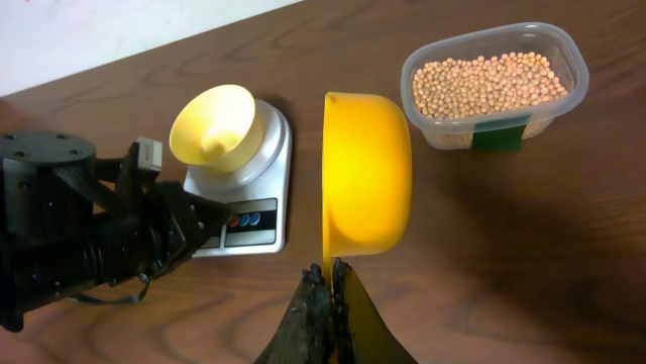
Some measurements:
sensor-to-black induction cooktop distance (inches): not in the image
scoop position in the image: (365, 172)
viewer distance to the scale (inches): 15.4
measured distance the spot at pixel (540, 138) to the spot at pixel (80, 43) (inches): 34.6
